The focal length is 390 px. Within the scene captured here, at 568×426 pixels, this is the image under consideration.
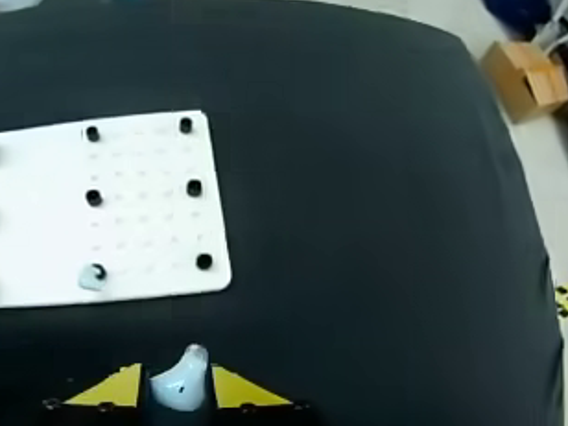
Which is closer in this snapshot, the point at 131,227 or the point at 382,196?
the point at 131,227

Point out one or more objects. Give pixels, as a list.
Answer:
- small light blue earbud (177, 377)

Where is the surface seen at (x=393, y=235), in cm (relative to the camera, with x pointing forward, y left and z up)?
(35.3, -10.3, -2.0)

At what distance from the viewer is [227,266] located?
0.960 ft

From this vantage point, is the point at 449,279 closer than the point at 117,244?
No

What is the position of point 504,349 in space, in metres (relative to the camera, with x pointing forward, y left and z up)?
(0.349, -0.244, -0.136)

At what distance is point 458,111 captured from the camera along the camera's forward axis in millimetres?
445

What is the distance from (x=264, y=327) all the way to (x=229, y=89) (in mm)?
222

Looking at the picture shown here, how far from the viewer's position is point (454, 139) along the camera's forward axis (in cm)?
42.3

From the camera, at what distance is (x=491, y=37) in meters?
1.98

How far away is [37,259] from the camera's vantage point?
25.1 cm

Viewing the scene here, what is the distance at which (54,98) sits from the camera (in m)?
0.31

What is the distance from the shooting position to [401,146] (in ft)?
1.29

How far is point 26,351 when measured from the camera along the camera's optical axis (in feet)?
0.76

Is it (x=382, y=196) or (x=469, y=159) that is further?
(x=469, y=159)

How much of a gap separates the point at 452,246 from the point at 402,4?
6.254 ft

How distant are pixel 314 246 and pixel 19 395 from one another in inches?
10.51

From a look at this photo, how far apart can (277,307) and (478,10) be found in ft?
8.60
